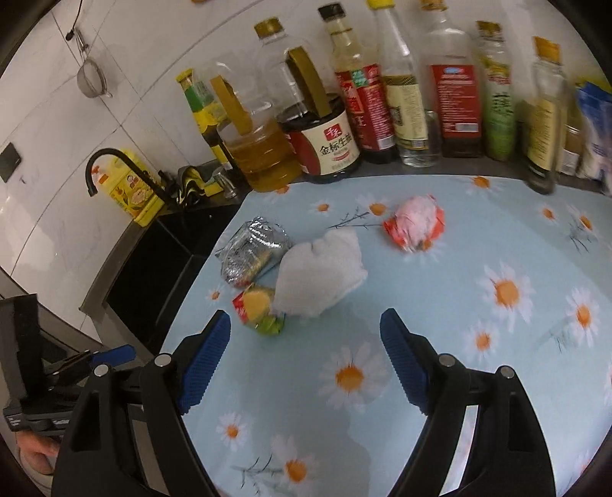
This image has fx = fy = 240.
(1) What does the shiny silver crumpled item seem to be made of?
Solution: Foil or a shiny metallic wrapper.
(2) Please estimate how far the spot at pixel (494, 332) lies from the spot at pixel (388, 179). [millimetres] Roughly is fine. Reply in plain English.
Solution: Straight-line distance, the spot at pixel (494, 332) to the spot at pixel (388, 179): 237 mm.
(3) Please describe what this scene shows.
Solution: A gripper with two blue-padded fingers is over a light blue surface printed with daisies, where several crumpled items lie. A row of bottles with sauces and other liquids stands along the tiled wall at the back. A dark sink with a black curved faucet is on the left.
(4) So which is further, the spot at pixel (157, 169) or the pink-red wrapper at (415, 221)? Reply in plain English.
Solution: Between the spot at pixel (157, 169) and the pink-red wrapper at (415, 221), the more distant from the lens is the spot at pixel (157, 169).
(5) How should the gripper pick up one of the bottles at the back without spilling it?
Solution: Grip it firmly and keep it upright.
